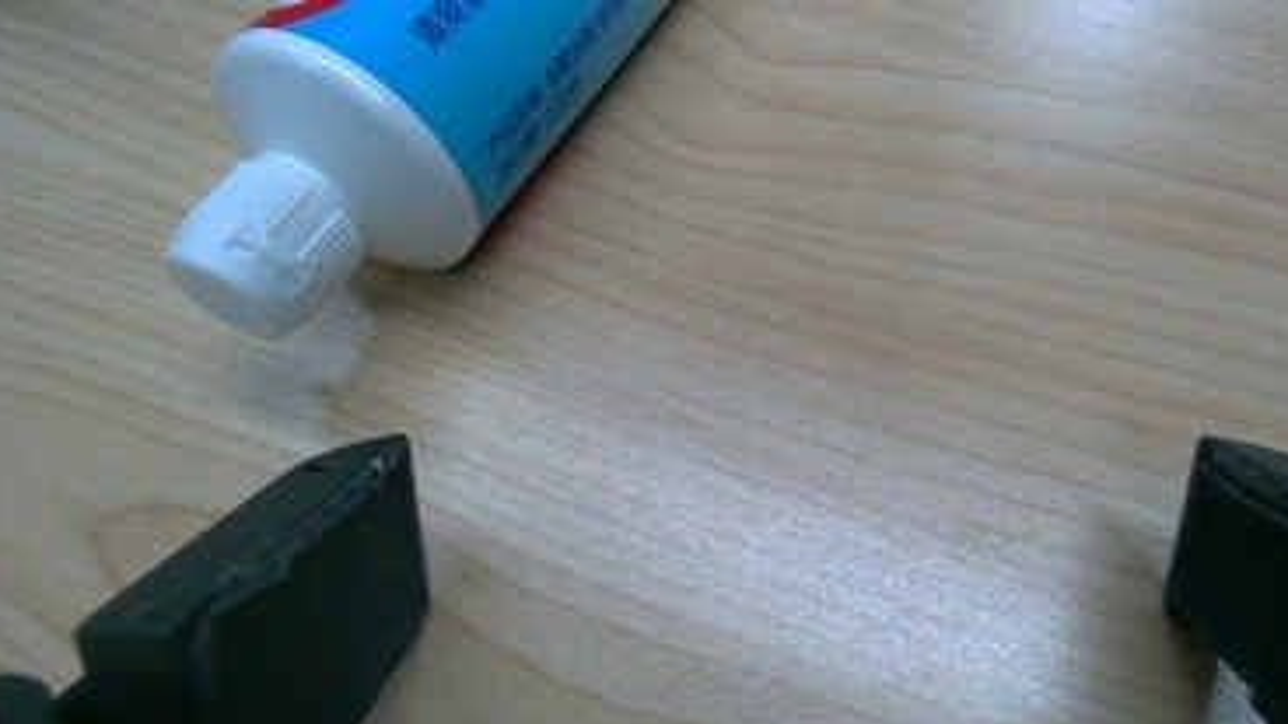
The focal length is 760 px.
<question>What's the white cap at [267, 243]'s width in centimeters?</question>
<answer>~2.1 cm</answer>
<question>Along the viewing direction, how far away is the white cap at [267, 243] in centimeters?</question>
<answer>~9.1 cm</answer>
